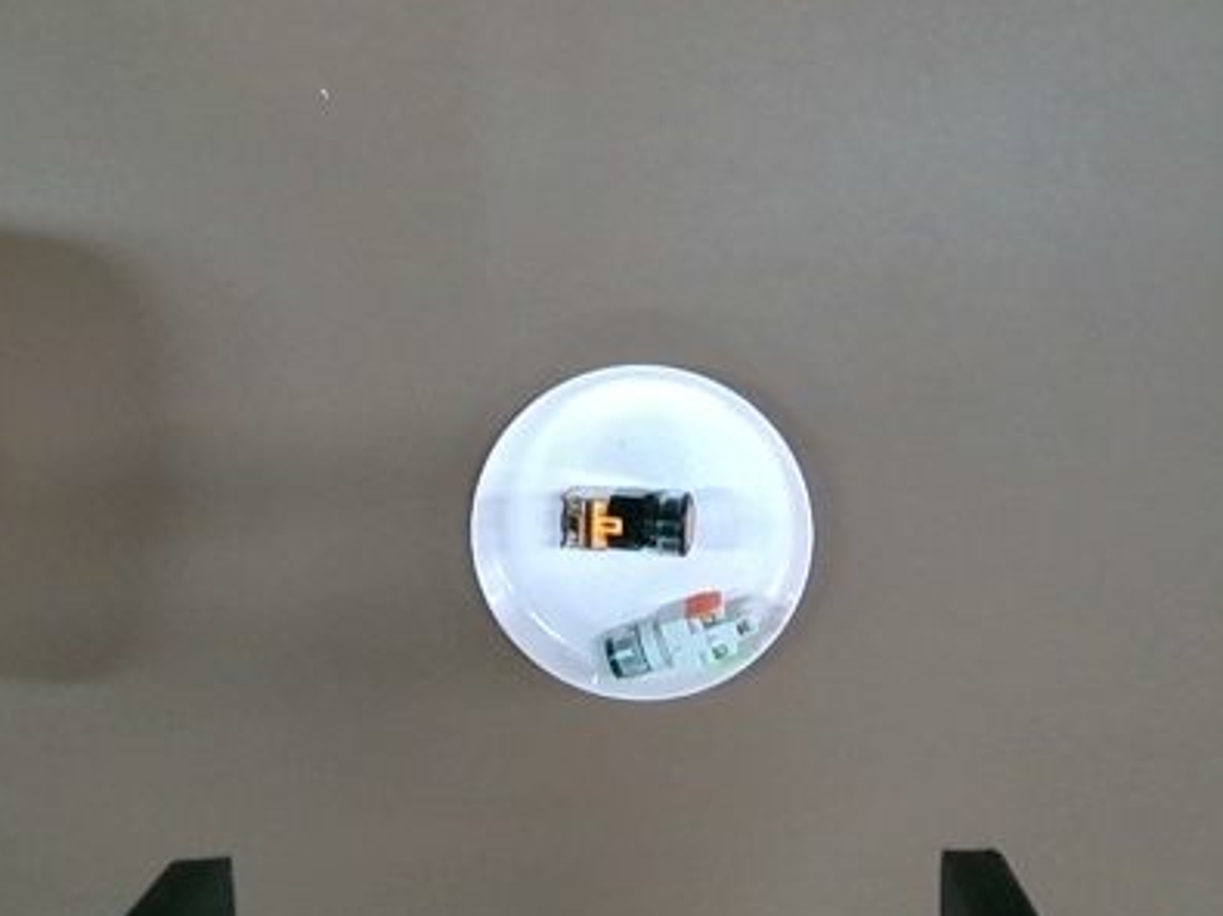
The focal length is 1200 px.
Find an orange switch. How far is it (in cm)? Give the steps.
Position in the image: (623, 518)
Opposite edges: (561, 516), (687, 524)
Span in the image = √((687 − 561)² + (524 − 516)²) = 126 px
True span ≈ 6.7 cm
Distance = focal length × true span / span in the image = 1200 × 6.7 / 126 = 63.8 cm
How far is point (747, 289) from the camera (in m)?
0.646
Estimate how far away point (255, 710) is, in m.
0.690
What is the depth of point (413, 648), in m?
0.681
